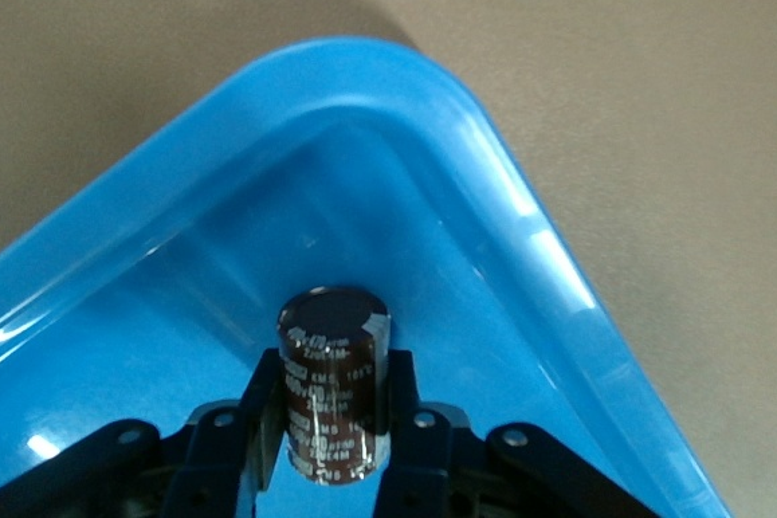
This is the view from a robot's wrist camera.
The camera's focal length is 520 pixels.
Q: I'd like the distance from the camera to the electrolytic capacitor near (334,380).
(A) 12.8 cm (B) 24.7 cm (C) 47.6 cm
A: (A) 12.8 cm
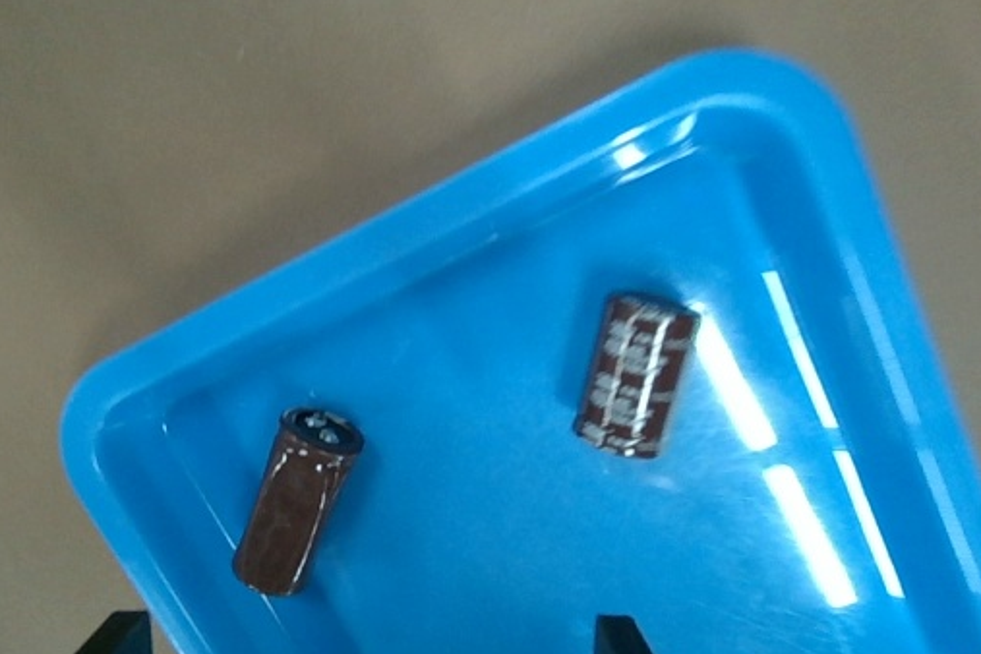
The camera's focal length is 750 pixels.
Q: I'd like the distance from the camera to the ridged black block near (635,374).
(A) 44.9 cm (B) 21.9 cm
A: (B) 21.9 cm
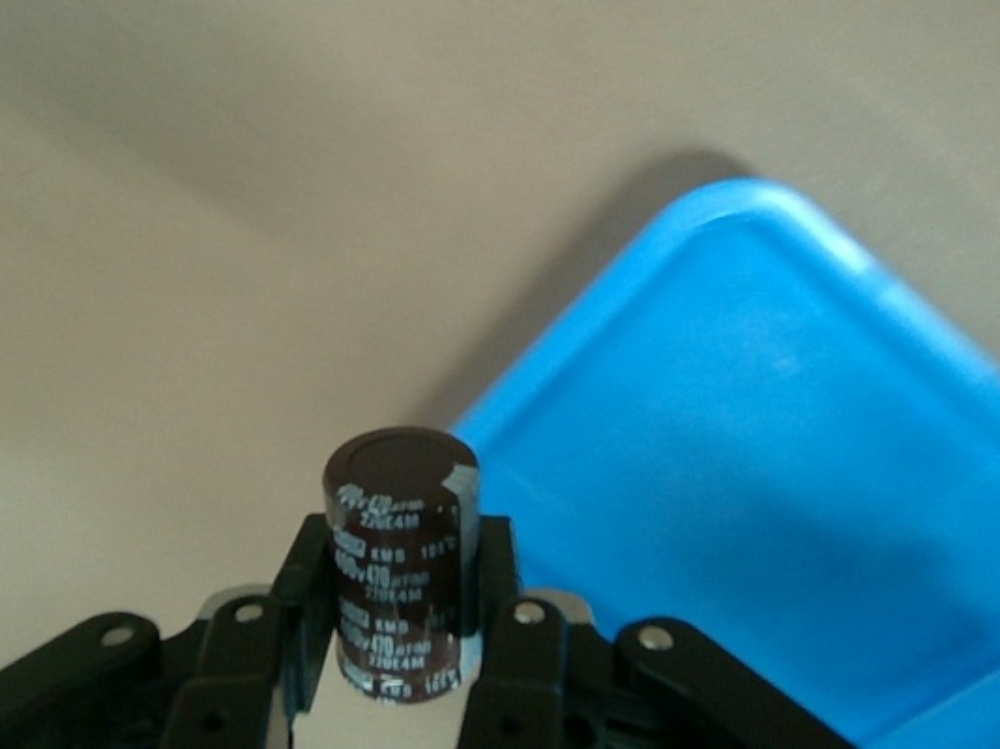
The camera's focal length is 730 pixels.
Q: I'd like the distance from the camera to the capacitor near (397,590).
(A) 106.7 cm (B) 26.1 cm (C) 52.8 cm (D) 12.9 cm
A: (D) 12.9 cm
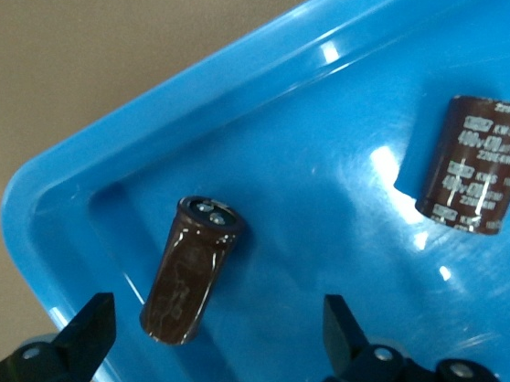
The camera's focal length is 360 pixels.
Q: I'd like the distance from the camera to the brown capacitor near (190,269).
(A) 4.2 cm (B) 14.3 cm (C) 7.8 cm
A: (B) 14.3 cm
